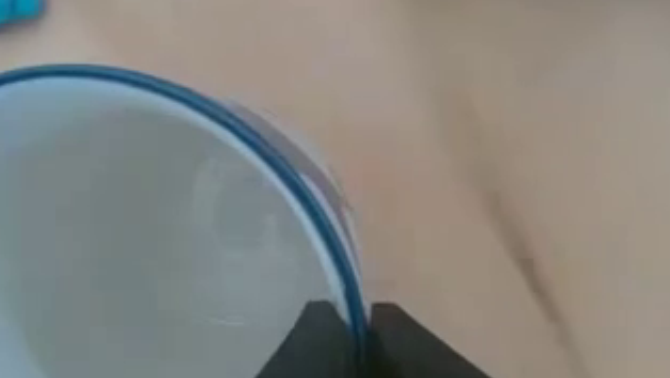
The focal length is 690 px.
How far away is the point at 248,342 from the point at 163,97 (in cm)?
5.5

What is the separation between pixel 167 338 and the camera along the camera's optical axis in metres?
0.136

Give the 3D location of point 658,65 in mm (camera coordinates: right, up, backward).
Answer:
(156, 60, -351)

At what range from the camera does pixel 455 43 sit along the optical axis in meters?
0.367

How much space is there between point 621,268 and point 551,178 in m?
0.058

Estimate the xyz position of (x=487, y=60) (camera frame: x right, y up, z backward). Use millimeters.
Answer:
(77, 65, -365)

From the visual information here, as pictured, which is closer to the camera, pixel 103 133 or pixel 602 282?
pixel 103 133

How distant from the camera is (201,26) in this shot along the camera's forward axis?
389 mm

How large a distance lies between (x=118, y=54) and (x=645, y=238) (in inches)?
11.86

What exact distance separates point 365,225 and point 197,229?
0.813 ft

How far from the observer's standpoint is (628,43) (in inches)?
13.89

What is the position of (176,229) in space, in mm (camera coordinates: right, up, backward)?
(-32, -8, -137)

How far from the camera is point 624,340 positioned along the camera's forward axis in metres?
0.363

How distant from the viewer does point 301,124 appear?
15.12 inches

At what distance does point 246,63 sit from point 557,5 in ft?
0.534

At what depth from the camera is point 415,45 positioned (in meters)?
0.370

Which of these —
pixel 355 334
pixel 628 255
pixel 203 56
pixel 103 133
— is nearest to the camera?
pixel 355 334

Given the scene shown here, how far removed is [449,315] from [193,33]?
210 millimetres

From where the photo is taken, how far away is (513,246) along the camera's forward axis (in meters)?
0.370

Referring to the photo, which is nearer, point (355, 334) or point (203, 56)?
point (355, 334)

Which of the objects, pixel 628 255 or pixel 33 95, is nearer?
pixel 33 95

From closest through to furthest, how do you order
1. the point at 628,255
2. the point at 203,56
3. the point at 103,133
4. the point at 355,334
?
the point at 355,334 → the point at 103,133 → the point at 628,255 → the point at 203,56

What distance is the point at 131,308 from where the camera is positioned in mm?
135
